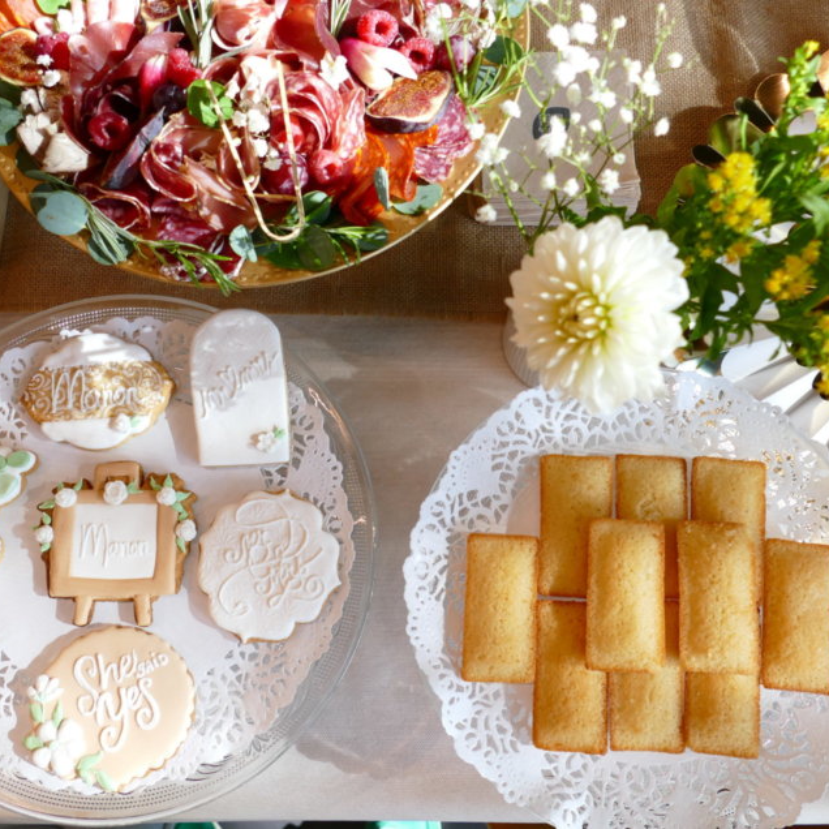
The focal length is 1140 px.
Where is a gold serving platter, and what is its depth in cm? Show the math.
Position in the image: (269, 269)
Edge pixels: (30, 210), (476, 175)
Apparent size = √((476 − 30)² + (210 − 175)²) = 447 px
True size ≈ 24.3 cm
Depth = focal length × true size / apparent size = 1140 × 24.3 / 447 = 62.0 cm
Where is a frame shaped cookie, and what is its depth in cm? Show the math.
Position in the image: (116, 538)
Edge pixels: (48, 585), (189, 492)
Apparent size = √((189 − 48)² + (585 − 492)²) = 169 px
True size ≈ 9.8 cm
Depth = focal length × true size / apparent size = 1140 × 9.8 / 169 = 66.1 cm
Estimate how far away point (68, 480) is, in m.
0.686
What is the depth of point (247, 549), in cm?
65.7
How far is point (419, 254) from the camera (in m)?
0.743
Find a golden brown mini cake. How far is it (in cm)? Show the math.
Position in the image: (566, 684)
Edge pixels: (557, 601), (574, 750)
Apparent size = √((574 − 557)² + (750 − 601)²) = 150 px
True size ≈ 8.4 cm
Depth = focal length × true size / apparent size = 1140 × 8.4 / 150 = 63.8 cm
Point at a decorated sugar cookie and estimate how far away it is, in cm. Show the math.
Position in the image: (110, 708)
Edge pixels: (31, 761), (183, 660)
Apparent size = √((183 − 31)² + (761 − 660)²) = 182 px
True size ≈ 10.3 cm
Depth = focal length × true size / apparent size = 1140 × 10.3 / 182 = 64.5 cm
